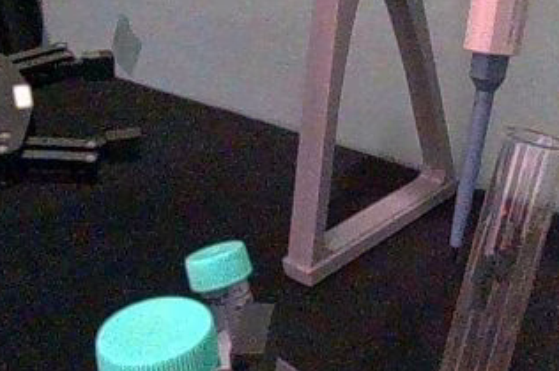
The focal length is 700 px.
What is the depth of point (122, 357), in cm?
19.0
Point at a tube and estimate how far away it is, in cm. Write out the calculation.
Position in the image: (494, 292)
Endpoints: (459, 294), (524, 311)
Size in the image = √((524 - 459)² + (311 - 294)²) = 67 px
Physical size ≈ 1.8 cm
Distance = focal length × physical size / size in the image = 700 × 1.8 / 67 = 18.8 cm
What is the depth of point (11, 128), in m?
0.358
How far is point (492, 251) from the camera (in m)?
0.182
